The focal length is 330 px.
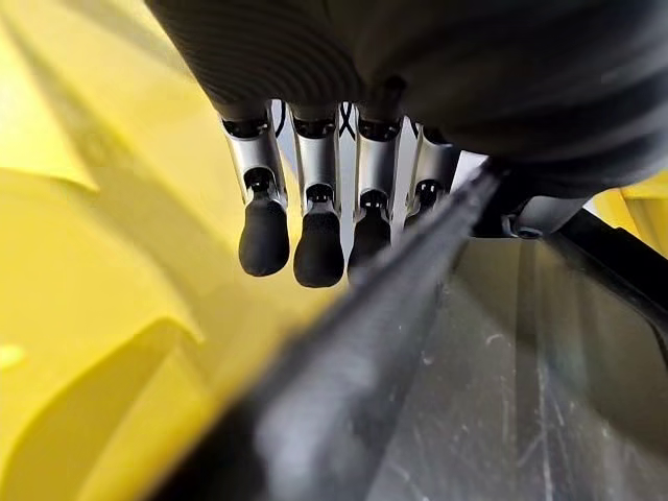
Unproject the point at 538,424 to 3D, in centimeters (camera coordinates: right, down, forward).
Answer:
(6.0, 4.7, 10.0)

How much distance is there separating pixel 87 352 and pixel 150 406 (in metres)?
0.040

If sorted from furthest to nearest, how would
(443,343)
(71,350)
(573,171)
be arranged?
1. (71,350)
2. (443,343)
3. (573,171)

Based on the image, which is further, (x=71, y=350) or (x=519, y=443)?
(x=71, y=350)

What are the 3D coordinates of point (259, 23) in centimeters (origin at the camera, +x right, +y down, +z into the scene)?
(-1.6, -4.7, 6.3)

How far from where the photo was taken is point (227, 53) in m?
0.072

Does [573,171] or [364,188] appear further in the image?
[364,188]

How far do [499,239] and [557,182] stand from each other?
47mm

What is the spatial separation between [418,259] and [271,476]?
0.271 feet

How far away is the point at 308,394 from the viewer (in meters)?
0.108

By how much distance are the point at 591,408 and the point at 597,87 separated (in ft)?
0.346

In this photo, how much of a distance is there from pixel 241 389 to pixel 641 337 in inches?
5.97

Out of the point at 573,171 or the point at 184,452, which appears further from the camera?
the point at 184,452

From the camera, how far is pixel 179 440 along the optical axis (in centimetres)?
15.5

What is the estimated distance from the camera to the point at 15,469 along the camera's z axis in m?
0.129

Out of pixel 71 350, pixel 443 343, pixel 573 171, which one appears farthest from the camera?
pixel 71 350

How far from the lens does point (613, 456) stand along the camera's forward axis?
0.104 meters

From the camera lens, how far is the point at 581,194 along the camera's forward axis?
8.7 cm

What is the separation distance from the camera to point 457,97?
0.061 metres

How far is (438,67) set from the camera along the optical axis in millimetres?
55

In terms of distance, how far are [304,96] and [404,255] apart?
0.194 ft

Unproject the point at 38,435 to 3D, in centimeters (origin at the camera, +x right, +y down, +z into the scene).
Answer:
(-12.7, 7.0, 13.6)

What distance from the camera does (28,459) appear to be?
131mm
